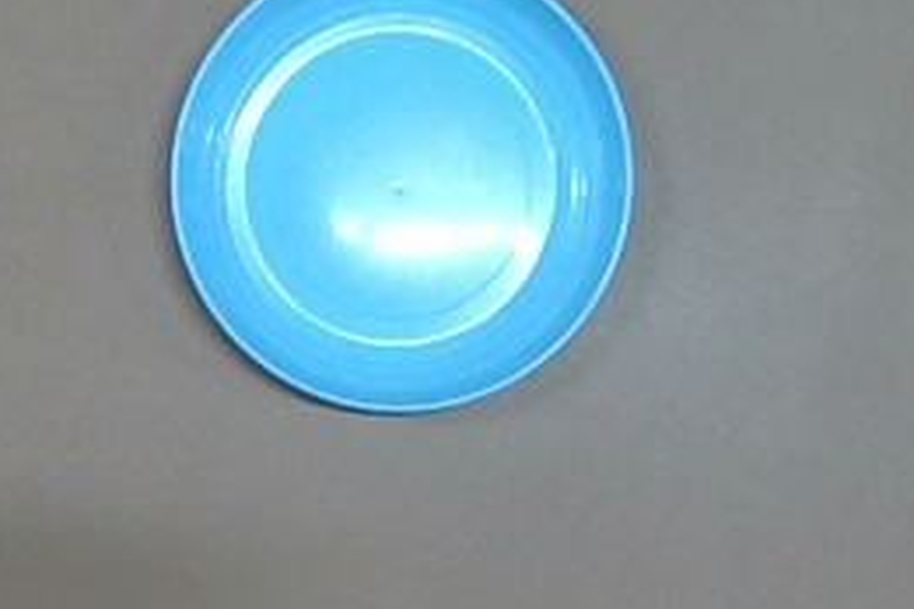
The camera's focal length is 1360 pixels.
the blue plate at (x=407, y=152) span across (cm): 20
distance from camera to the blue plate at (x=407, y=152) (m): 0.60
